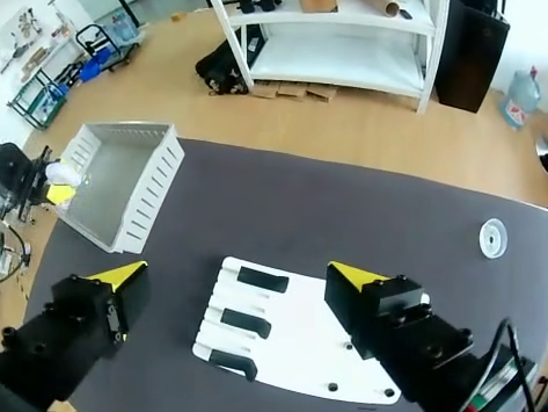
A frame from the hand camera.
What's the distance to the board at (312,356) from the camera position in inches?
~10.6 in

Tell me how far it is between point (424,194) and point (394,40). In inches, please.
~62.2 in

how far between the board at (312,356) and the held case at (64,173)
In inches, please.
~16.0 in

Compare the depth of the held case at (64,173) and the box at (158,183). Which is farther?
The box

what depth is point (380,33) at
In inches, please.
~49.6 in

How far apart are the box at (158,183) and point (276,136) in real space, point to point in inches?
~41.6 in

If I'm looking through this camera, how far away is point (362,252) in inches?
~12.5 in

